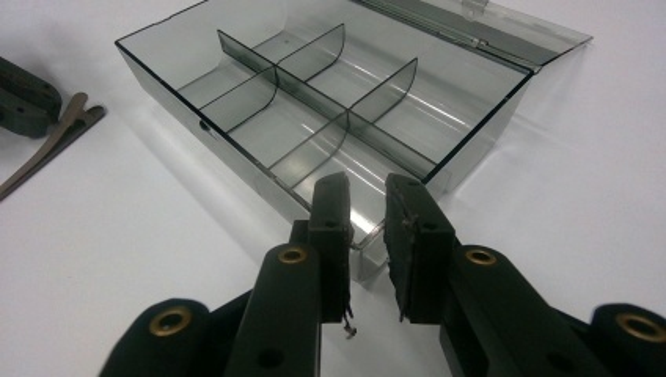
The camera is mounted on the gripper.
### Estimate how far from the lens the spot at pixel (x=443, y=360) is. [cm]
around 13 centimetres

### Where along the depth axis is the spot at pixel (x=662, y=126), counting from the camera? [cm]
around 19 centimetres

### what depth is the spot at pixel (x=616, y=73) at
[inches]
around 9 inches

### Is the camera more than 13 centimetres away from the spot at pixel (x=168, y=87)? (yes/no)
yes

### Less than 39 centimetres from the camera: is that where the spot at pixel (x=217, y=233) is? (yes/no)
yes

